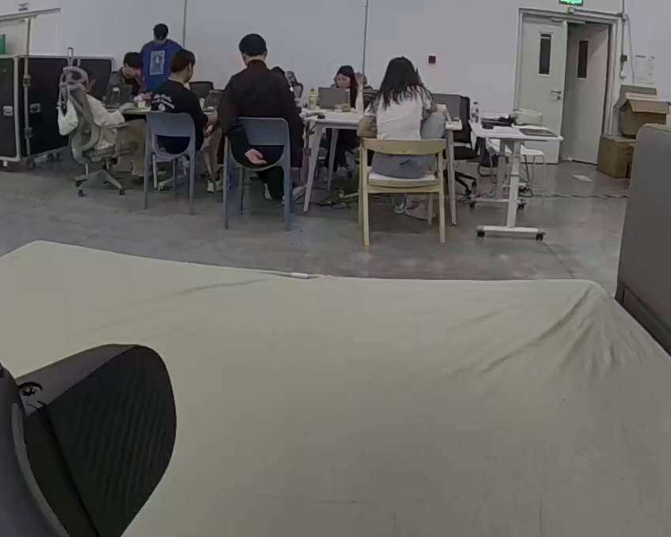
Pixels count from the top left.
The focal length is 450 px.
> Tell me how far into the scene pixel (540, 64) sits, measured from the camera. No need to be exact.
Along the camera's viewing axis, pixel (540, 64) is 203 inches out.
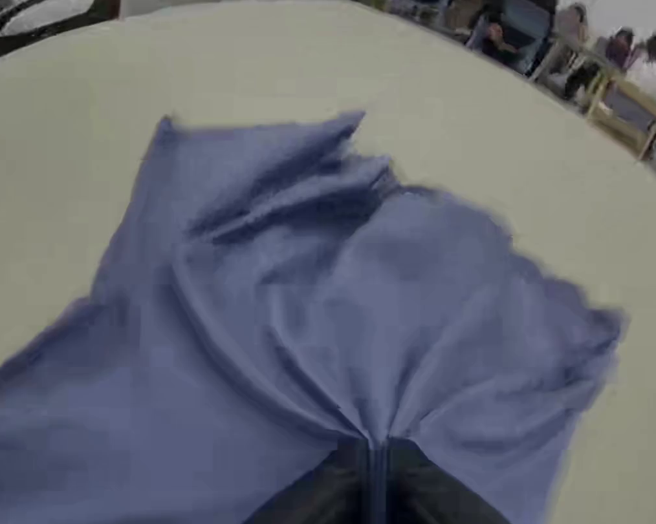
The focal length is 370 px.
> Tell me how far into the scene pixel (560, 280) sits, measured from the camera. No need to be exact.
Along the camera's viewing axis, pixel (560, 280) is 10 inches out.
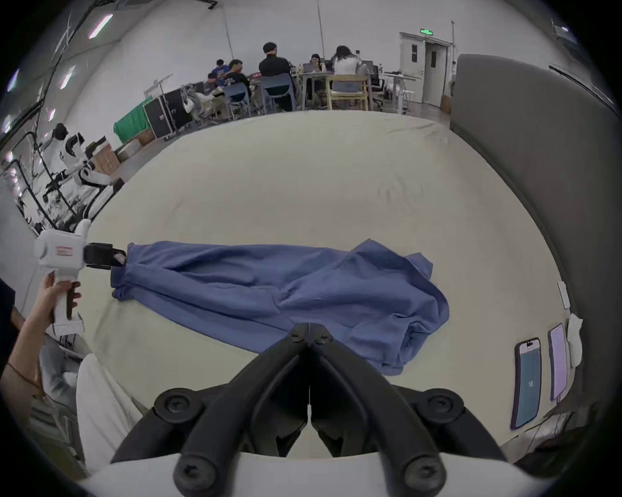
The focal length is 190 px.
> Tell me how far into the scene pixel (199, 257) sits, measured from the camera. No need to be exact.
Along the camera's viewing axis, pixel (199, 257) is 12 inches out.
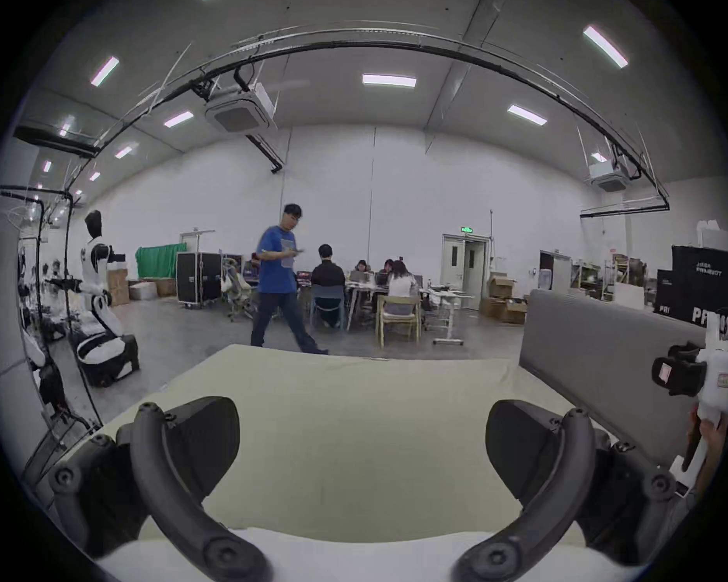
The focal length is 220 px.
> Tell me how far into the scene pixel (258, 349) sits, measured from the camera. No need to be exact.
Along the camera's viewing axis, pixel (258, 349) is 54 inches out.
